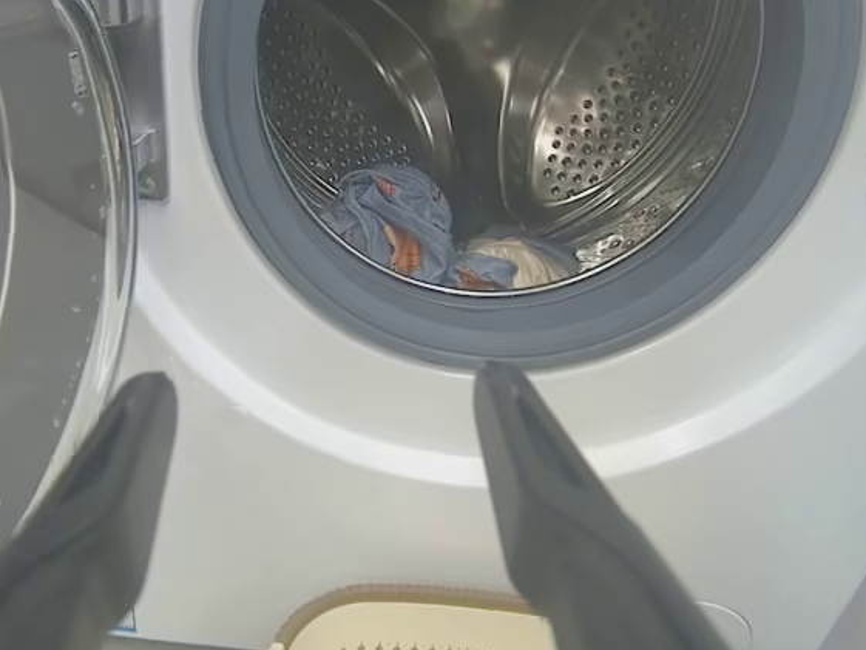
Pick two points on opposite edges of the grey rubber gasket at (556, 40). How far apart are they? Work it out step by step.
Real size: about 33.2 cm
Edge pixels: (201, 40), (860, 40)
Size in the image = 860 - 201 = 659 px
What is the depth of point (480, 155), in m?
0.75
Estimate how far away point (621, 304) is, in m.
0.45
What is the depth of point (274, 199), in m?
0.43
